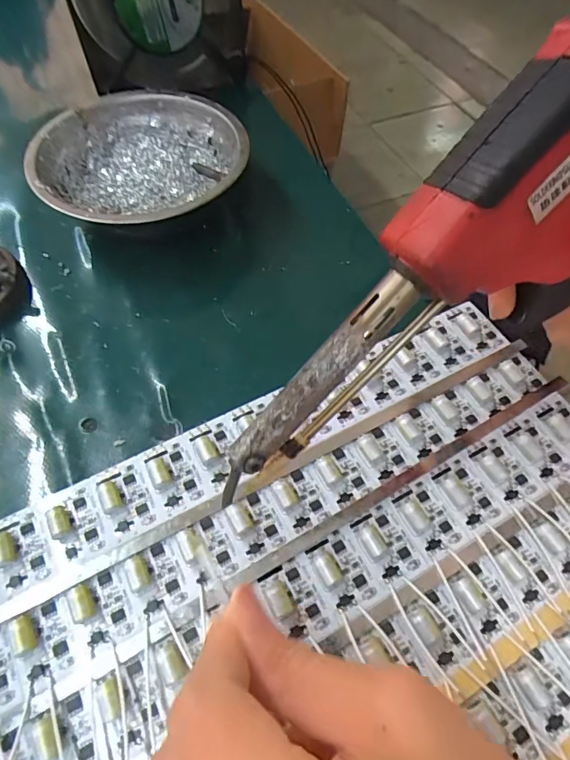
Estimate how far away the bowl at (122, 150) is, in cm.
29.3
